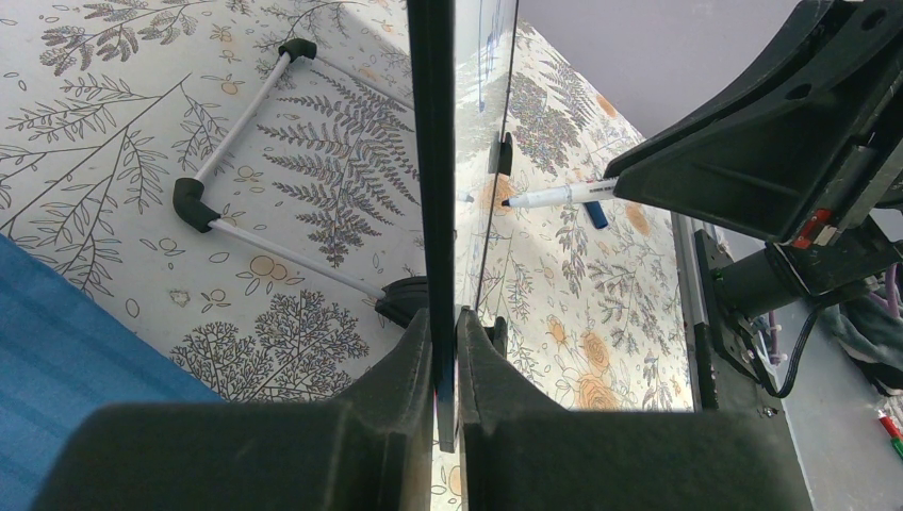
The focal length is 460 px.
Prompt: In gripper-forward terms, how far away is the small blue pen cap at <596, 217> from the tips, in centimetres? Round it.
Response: In the pointing direction, the distance still to close between the jaws and the small blue pen cap at <596, 217> is 23 centimetres.

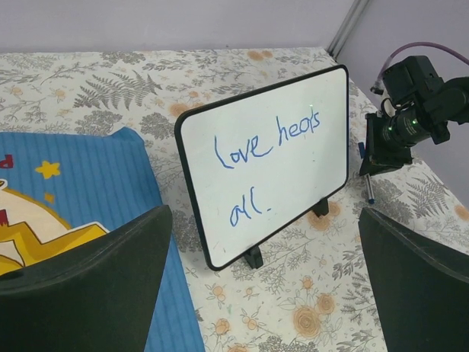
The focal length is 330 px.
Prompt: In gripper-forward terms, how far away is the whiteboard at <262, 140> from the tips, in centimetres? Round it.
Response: In the pointing direction, the distance still to close between the jaws and the whiteboard at <262, 140> is 21 centimetres.

